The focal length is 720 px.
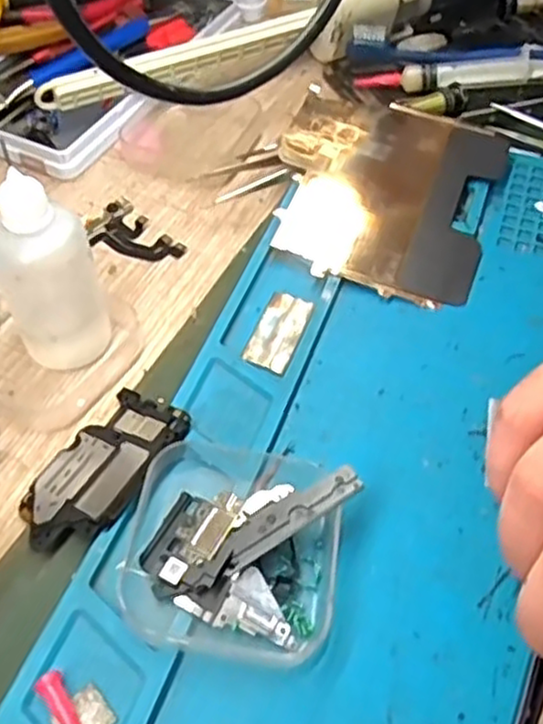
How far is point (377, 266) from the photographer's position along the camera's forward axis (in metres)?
0.309

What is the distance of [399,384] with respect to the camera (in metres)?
0.278

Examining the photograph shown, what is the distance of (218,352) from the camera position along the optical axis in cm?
28.2

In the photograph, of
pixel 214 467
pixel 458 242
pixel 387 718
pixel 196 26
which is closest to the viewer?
pixel 387 718

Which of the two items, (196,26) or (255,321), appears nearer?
(255,321)

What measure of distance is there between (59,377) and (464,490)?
159 mm

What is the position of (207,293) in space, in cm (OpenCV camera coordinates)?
(-2.7, -2.9, 30.9)

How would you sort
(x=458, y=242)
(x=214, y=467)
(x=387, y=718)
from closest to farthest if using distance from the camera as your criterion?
(x=387, y=718) → (x=214, y=467) → (x=458, y=242)

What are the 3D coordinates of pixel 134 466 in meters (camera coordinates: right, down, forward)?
(-0.046, 0.035, 0.246)

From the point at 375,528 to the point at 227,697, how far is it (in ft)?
0.229

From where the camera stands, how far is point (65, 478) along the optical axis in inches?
9.83

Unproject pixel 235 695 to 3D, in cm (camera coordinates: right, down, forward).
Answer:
(-1.0, 9.5, 21.1)

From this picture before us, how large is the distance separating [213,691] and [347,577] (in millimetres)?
53

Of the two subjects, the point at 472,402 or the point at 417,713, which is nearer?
the point at 417,713

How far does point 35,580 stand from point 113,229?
6.56 inches

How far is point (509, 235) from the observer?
1.068 ft

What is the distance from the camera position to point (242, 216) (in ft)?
1.131

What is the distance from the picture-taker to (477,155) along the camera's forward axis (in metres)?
0.349

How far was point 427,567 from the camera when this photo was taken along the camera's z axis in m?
0.235

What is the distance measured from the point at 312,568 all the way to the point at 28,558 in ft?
0.305

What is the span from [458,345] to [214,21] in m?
0.283

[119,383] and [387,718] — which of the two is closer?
[387,718]

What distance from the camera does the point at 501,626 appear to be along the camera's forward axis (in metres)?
0.222
